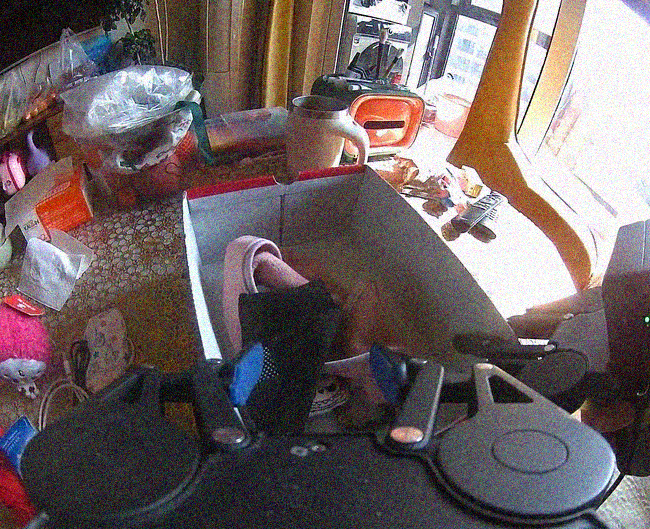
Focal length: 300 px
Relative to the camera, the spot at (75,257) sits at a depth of 318 mm.
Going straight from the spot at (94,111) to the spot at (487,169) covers 1010 mm.
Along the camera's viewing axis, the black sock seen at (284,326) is 244 mm out.
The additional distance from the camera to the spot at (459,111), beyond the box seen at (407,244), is 1711 mm.
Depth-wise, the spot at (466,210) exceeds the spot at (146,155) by 104 mm.
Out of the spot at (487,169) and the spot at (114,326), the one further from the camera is the spot at (487,169).
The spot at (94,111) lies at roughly 244 mm from the camera.
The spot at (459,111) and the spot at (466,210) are 2175 mm apart.
